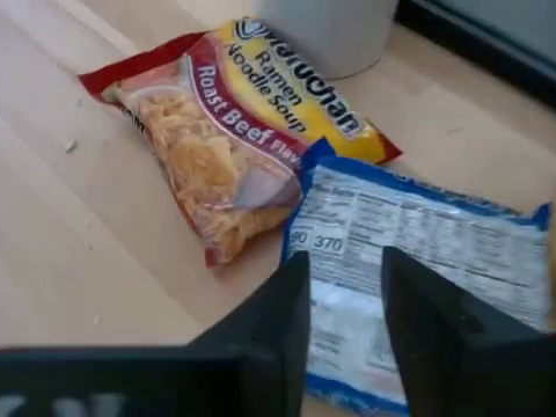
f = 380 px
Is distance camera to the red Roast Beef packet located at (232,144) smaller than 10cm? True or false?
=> false
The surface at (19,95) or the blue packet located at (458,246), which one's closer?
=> the blue packet located at (458,246)
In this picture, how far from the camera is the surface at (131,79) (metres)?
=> around 0.217m
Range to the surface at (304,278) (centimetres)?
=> around 8.6cm
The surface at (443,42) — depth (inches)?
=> around 10.3in
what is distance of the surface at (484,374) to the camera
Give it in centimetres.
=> around 4.7cm
